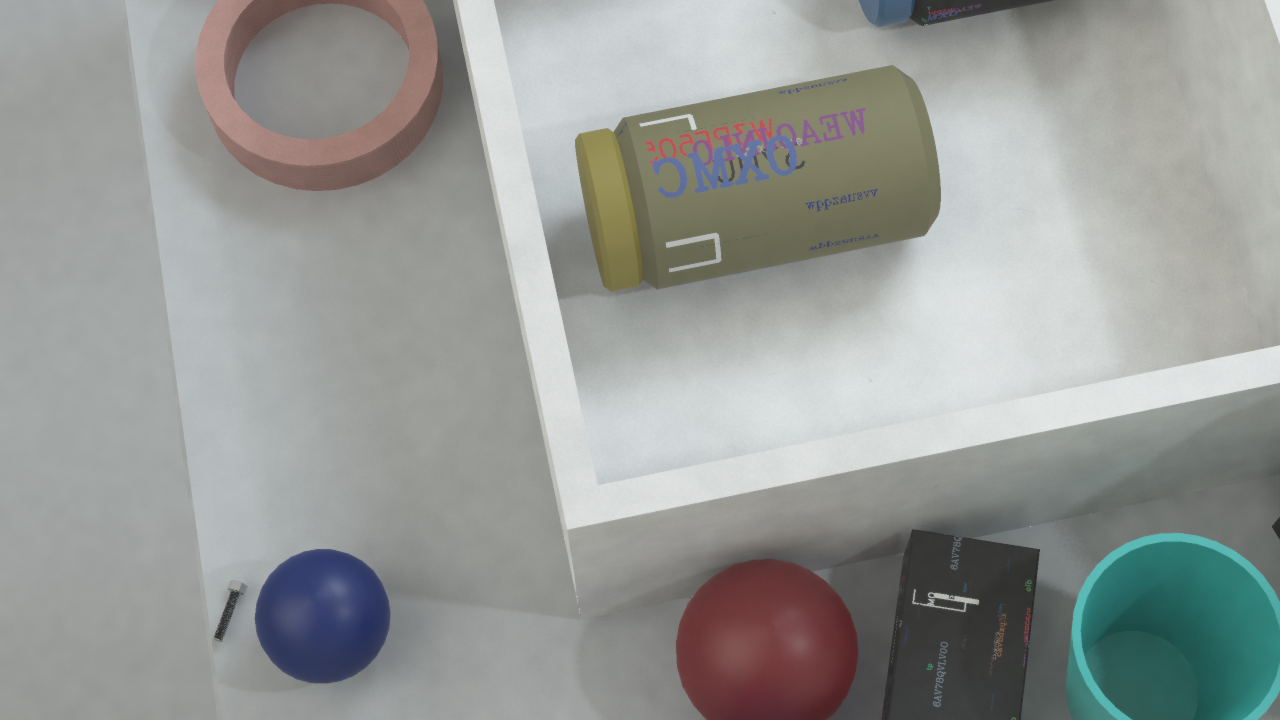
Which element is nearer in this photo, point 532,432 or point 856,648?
point 856,648

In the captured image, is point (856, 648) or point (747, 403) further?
point (747, 403)

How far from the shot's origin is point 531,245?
0.814 meters

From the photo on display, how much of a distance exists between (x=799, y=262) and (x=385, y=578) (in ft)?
0.683

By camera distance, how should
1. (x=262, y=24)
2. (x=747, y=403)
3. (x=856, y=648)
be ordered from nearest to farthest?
1. (x=856, y=648)
2. (x=747, y=403)
3. (x=262, y=24)

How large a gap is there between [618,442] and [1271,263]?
0.857ft

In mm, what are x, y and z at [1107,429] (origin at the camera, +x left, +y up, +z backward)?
(-161, -24, -801)

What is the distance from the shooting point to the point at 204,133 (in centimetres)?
96.5

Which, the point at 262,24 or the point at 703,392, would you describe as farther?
the point at 262,24

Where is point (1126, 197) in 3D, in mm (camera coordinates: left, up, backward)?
(-198, 66, -946)

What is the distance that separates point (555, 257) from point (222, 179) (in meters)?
0.143

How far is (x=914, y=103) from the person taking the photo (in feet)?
2.910

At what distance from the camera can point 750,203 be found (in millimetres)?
880

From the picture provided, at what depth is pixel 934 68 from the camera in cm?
96.8

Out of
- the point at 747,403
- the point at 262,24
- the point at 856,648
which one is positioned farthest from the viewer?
the point at 262,24

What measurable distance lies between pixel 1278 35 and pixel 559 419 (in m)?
0.296

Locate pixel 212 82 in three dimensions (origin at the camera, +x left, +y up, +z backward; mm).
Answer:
(174, 113, -947)

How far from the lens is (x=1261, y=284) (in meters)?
0.910

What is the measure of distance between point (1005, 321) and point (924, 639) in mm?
149

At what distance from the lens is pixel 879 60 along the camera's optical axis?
0.970m

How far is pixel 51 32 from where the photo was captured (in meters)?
1.692

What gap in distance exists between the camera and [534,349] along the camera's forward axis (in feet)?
2.625

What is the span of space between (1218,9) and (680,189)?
22.0 centimetres
